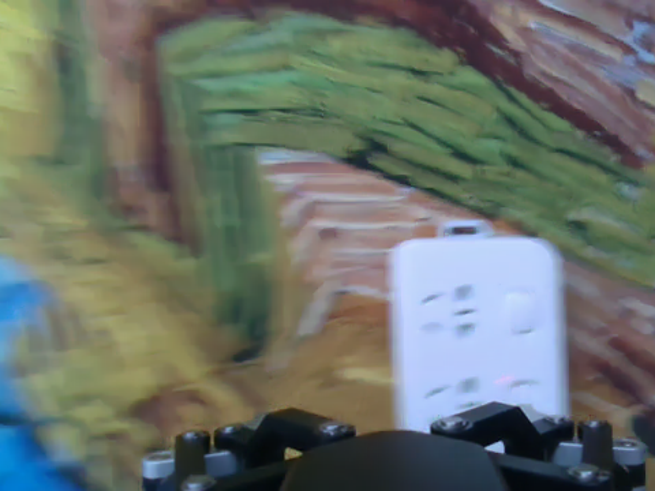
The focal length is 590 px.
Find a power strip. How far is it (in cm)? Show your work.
Pixel: (476, 281)
Opposite edges: (392, 327), (564, 320)
Size in the image = sqrt((564 - 392)^2 + (327 - 320)^2) = 172 px
Physical size ≈ 7.9 cm
Distance from the camera = focal length * physical size / size in the image = 590 * 7.9 / 172 = 27.1 cm
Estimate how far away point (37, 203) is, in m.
0.28
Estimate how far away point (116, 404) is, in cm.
28.8
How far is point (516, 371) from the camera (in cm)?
27.2
